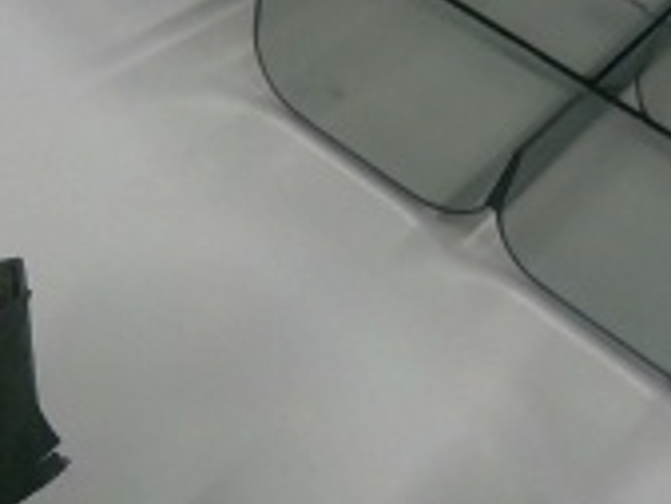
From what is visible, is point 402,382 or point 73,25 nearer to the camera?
point 402,382

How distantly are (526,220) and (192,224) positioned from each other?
0.06 meters

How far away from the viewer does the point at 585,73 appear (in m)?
0.21

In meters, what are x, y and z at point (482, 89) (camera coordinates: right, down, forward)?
(0.025, -0.027, 0.146)

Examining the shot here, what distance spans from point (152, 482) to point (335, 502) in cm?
2.8

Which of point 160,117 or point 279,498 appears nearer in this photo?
point 279,498

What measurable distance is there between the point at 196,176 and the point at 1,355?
8.6 cm

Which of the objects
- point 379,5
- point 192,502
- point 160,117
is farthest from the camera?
point 160,117

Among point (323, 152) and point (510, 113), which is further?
point (323, 152)

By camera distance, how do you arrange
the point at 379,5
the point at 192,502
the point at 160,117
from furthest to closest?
the point at 160,117 > the point at 379,5 > the point at 192,502

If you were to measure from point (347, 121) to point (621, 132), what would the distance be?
57 mm

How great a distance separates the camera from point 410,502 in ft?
0.44

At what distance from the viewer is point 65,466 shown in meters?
0.13

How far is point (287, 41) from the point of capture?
169 millimetres

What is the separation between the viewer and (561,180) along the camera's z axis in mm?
146

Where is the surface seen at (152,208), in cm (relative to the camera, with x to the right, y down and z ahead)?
(-3.4, -0.8, 16.0)

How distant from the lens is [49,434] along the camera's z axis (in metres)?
0.13

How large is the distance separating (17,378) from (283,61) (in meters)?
0.10

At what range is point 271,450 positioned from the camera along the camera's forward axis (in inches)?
5.30

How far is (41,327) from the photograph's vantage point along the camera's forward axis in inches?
5.54

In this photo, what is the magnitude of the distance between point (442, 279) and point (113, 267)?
0.06 meters

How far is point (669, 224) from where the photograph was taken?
0.448 feet

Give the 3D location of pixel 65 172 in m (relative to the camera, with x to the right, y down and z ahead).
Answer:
(-0.051, -0.015, 0.162)
